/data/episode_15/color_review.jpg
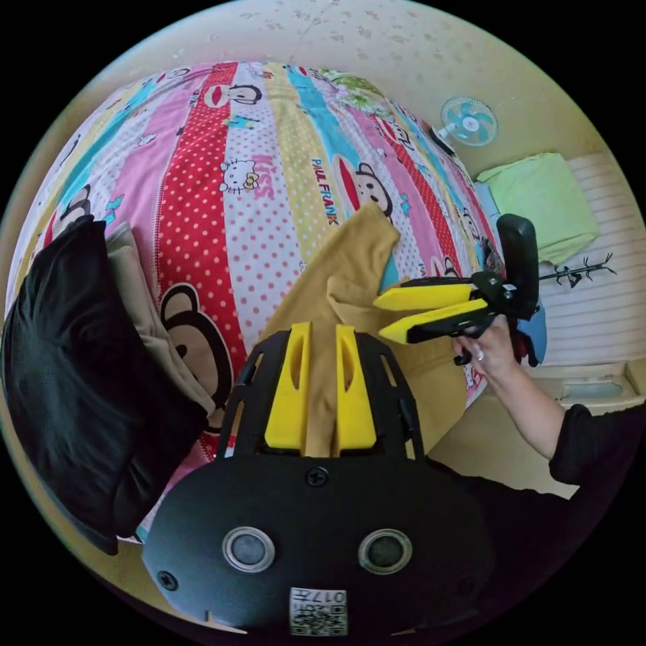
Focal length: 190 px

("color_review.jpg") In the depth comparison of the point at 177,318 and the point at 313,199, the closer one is the point at 177,318.
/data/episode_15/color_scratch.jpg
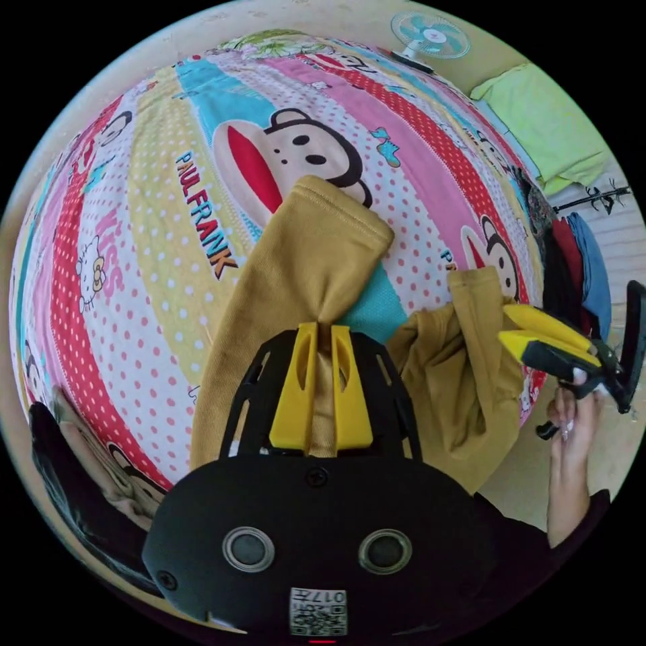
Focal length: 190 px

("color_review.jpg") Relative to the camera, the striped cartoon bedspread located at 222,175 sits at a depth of 0.213 m.
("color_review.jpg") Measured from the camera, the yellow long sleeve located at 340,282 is 0.275 m away.
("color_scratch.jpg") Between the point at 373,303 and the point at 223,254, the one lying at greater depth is the point at 373,303.
